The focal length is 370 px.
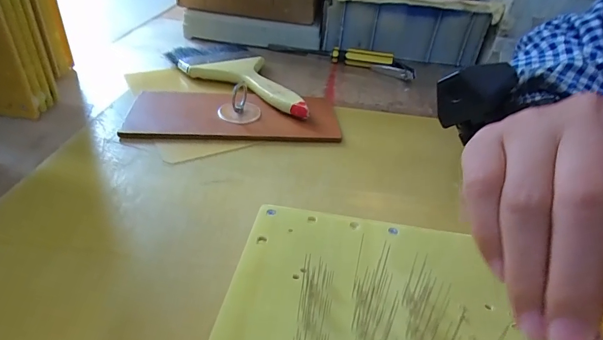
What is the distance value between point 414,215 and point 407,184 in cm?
3.4

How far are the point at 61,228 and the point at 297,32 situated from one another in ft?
1.244

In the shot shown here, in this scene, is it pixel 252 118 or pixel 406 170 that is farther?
pixel 252 118

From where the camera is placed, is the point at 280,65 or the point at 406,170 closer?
the point at 406,170

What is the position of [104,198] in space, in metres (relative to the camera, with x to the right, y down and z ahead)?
(-0.135, 0.020, 0.260)

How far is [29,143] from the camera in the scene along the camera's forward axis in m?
0.316

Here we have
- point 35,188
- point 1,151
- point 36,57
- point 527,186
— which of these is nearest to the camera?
point 527,186

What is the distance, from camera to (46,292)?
0.655 feet

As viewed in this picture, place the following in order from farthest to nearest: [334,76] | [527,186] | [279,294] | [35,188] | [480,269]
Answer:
[334,76] → [35,188] → [480,269] → [279,294] → [527,186]

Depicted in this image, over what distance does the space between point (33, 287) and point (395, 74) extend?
427 mm

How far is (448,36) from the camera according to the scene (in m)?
0.506

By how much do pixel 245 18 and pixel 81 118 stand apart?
0.260m

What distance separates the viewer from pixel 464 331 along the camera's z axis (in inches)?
5.96

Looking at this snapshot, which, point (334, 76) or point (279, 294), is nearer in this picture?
point (279, 294)

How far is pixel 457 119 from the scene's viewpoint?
22.5 cm

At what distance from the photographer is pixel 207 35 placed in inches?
20.97

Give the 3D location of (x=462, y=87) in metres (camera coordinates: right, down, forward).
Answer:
(0.094, -0.048, 0.218)

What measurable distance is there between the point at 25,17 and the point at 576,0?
0.579 meters

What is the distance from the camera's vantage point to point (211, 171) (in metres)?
0.293

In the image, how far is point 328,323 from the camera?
0.150 metres

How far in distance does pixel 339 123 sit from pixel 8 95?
0.293 meters

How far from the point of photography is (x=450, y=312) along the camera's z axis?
0.524 ft

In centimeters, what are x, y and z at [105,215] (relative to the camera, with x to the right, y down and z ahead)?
(-12.7, 3.0, 24.7)
